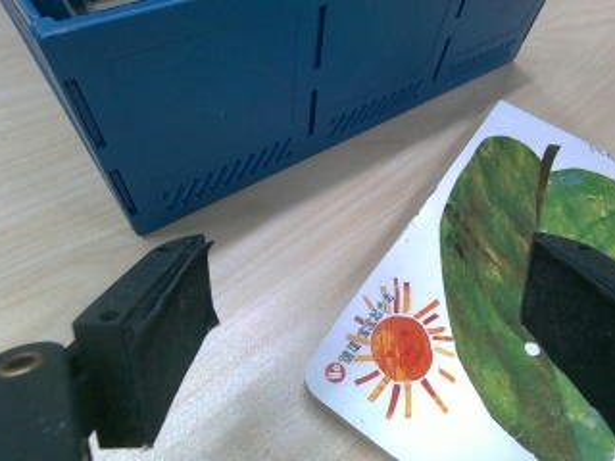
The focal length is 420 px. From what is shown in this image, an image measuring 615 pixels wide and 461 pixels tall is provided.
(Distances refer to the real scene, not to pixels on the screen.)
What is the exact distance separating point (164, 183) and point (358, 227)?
83 millimetres

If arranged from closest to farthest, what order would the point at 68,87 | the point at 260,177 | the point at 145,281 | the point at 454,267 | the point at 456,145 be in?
the point at 145,281, the point at 68,87, the point at 454,267, the point at 260,177, the point at 456,145

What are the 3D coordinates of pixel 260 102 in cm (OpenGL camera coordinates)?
(-1.8, 4.9, -15.9)

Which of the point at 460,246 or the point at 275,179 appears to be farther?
the point at 275,179

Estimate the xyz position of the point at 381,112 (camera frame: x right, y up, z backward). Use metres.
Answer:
(0.039, 0.062, -0.215)

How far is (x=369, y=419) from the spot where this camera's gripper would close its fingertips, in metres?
0.061

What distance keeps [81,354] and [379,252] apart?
0.439 ft

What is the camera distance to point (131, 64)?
11.8 centimetres

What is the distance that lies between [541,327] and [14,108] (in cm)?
24.5

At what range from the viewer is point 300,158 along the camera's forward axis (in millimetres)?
203

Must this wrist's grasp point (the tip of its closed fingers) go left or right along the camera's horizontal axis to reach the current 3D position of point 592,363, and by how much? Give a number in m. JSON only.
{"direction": "right", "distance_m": 0.038}

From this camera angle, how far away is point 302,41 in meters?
0.149

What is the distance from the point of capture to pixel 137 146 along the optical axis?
0.141 m

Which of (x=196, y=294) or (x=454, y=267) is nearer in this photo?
(x=196, y=294)

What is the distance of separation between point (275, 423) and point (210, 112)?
0.360 feet

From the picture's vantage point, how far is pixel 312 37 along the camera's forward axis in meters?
0.150

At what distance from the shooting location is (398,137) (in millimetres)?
221

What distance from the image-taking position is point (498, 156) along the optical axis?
0.198 meters

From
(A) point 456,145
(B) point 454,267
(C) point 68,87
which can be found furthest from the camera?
(A) point 456,145

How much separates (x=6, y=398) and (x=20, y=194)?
0.517 ft

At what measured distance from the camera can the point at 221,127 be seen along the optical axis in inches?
6.19

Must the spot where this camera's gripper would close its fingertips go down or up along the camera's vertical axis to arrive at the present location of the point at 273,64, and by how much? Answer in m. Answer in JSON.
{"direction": "up", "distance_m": 0.067}

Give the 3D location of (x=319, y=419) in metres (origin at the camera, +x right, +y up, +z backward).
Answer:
(0.004, -0.065, -0.143)

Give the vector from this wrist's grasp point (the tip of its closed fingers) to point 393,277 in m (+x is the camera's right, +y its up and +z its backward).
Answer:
(0.019, -0.011, -0.051)

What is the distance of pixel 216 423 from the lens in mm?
141

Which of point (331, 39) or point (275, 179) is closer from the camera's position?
point (331, 39)

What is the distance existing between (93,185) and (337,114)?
114 mm
